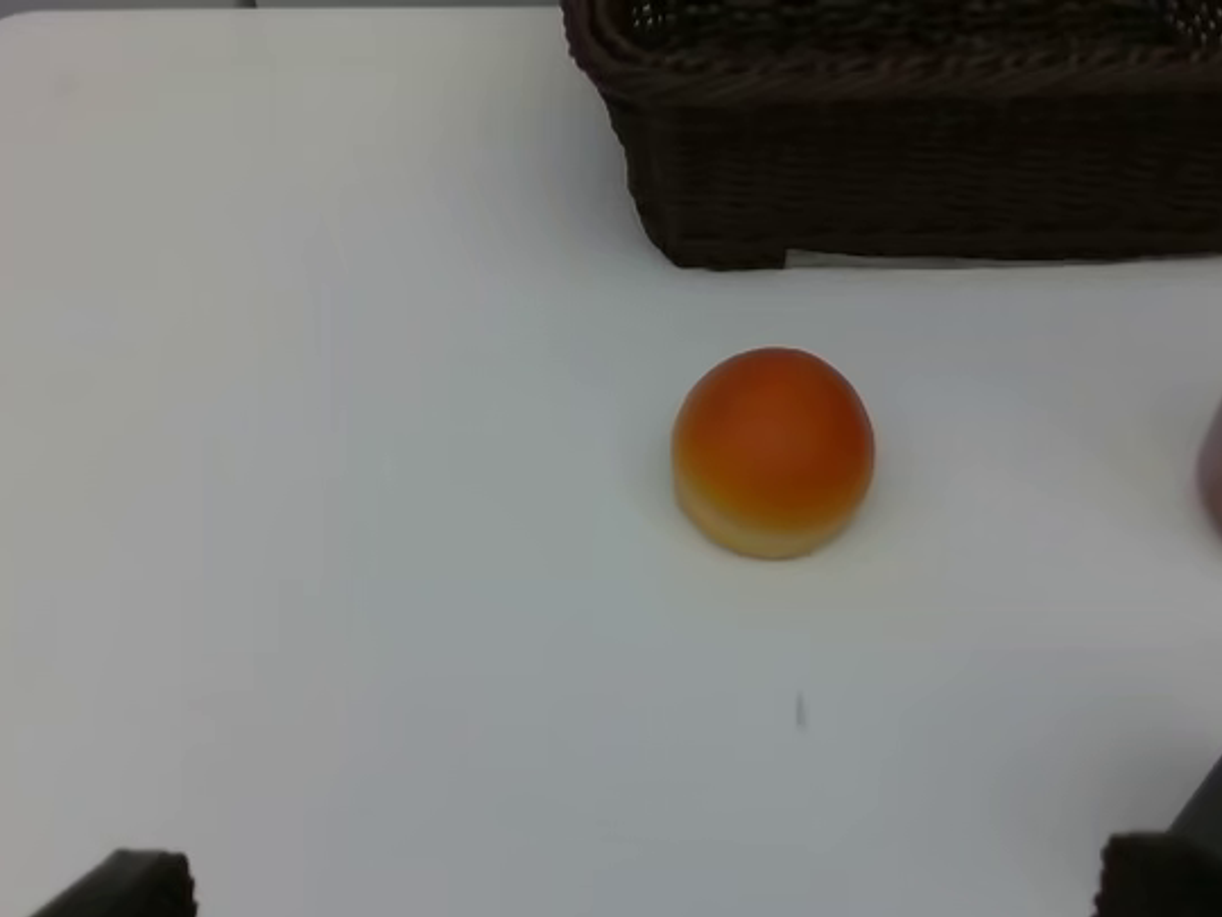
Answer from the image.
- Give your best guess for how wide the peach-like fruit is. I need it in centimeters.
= 6.4
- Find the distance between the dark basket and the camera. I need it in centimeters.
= 46.3
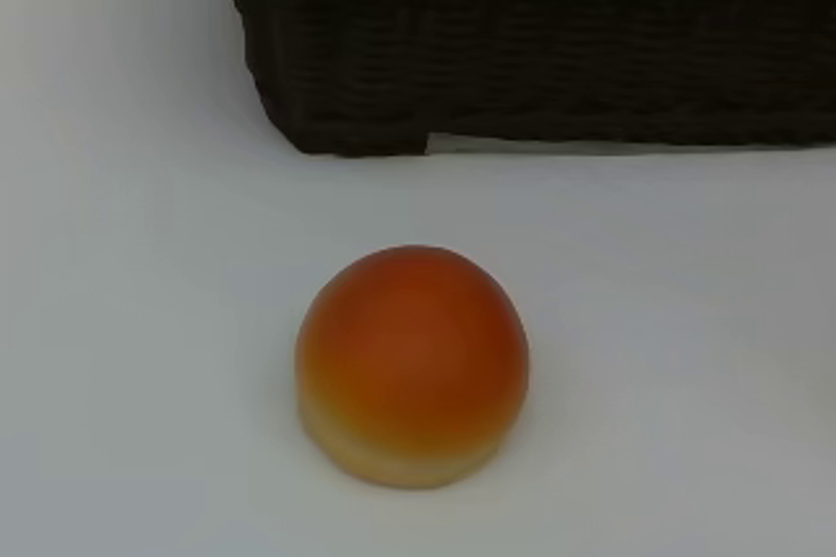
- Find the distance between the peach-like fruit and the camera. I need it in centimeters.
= 42.3
